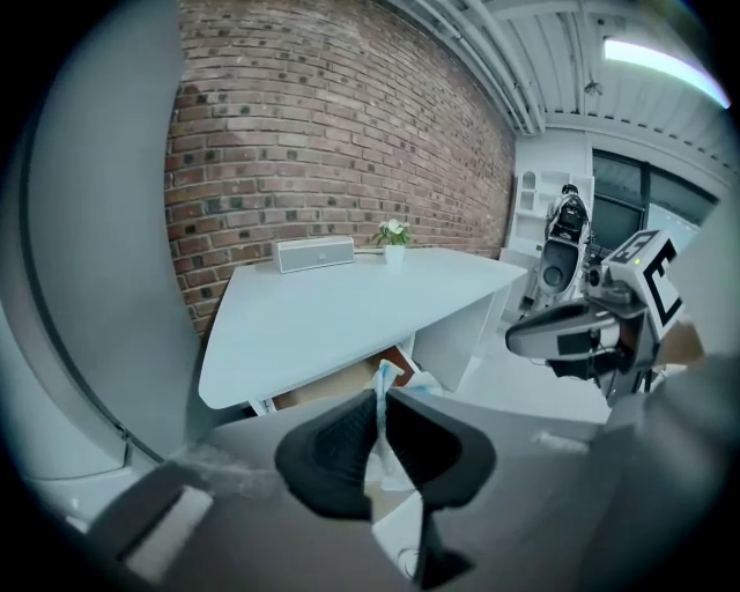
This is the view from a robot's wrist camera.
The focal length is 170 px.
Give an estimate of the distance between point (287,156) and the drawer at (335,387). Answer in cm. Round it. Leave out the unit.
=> 77
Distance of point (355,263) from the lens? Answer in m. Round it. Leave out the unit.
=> 0.59
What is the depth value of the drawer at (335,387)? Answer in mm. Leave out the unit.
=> 372
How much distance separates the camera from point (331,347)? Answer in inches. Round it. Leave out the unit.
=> 8
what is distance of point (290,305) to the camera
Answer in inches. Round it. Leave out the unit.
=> 11
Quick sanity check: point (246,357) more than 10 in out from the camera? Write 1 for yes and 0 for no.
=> 0
